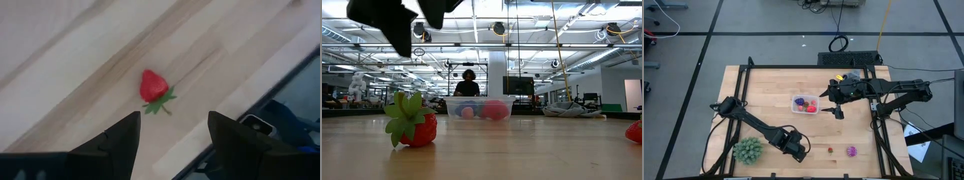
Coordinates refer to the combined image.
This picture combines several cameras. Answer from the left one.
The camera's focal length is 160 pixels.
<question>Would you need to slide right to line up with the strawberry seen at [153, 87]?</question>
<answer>nope</answer>
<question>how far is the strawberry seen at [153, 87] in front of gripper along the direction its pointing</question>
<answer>approx. 6 centimeters</answer>
